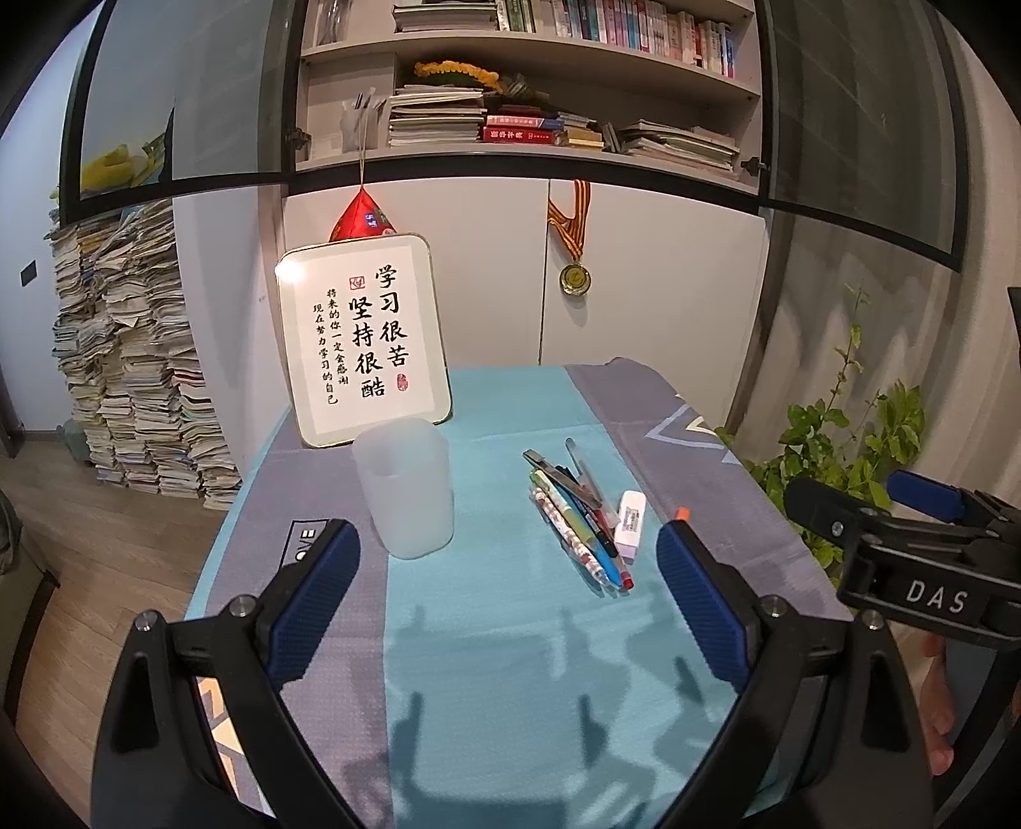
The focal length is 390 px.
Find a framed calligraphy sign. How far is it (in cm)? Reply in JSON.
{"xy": [364, 345], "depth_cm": 43.5}
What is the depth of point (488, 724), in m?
0.190
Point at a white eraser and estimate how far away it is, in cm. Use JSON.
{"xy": [630, 517], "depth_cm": 33.6}
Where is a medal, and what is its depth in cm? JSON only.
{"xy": [575, 278], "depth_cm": 72.6}
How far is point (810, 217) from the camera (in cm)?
54.9
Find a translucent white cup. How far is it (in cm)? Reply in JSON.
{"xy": [406, 488], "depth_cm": 26.8}
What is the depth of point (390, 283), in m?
0.440
